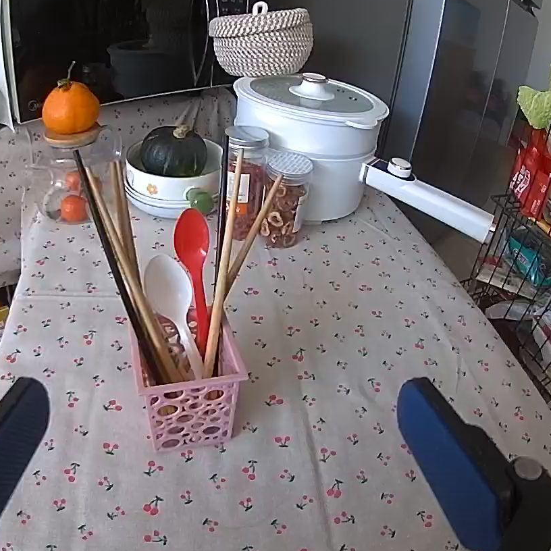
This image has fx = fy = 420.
camera-to-orange at pixel (x=71, y=109) distance (mm): 490
pixel of the dark squash: (x=173, y=171)
